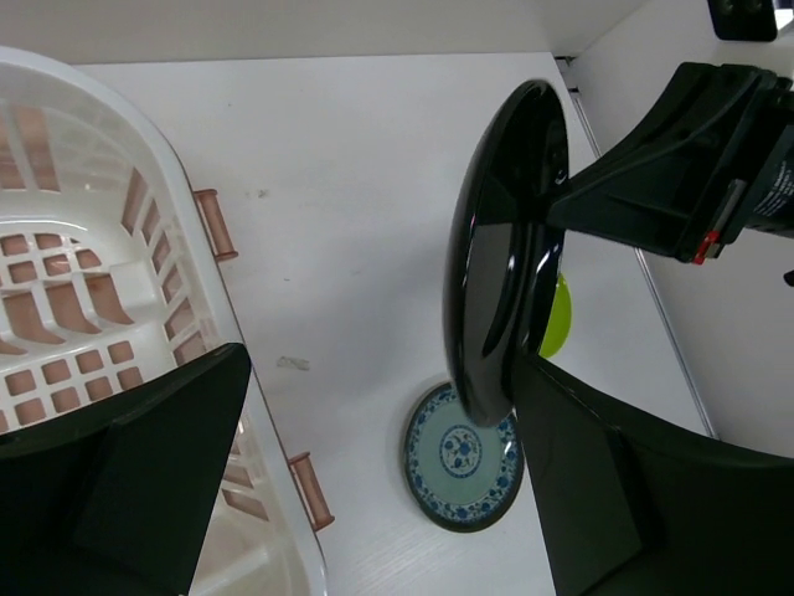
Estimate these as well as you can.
Query: Would a gripper entering from the right border of the photo reach the white dish rack near (114,294) sooner than one entering from the left border?
Result: no
Query: I want a half-size crop that includes the part of the white dish rack near (114,294). Which half do I discard, left or right?
Result: right
